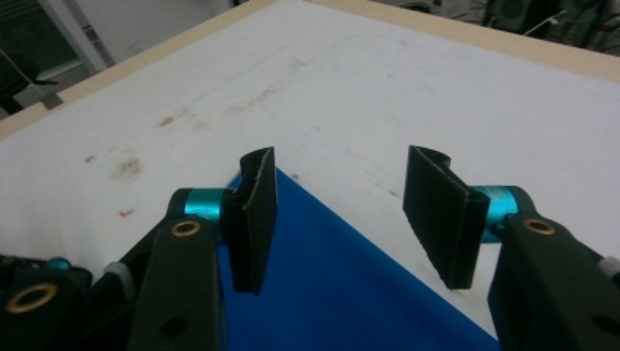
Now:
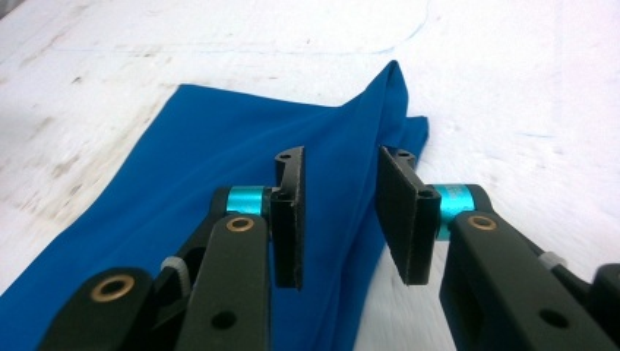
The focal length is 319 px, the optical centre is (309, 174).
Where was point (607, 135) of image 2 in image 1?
out of view
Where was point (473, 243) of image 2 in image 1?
on the gripper
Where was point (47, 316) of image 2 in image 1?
out of view
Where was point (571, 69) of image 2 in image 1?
out of view
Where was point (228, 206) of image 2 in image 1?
on the gripper
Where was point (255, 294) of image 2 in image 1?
on the gripper
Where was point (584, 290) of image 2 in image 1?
on the gripper
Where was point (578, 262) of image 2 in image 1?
out of view
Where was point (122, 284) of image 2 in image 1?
on the gripper
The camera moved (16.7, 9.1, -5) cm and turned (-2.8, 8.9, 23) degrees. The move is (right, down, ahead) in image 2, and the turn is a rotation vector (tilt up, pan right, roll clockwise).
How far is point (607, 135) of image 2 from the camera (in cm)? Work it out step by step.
In image 1: out of view, so can't triangulate
Estimated depth ≈ 13.3 cm
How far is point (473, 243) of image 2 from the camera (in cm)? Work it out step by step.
In image 1: it moves with the camera, so can't triangulate
Estimated depth ≈ 6.5 cm
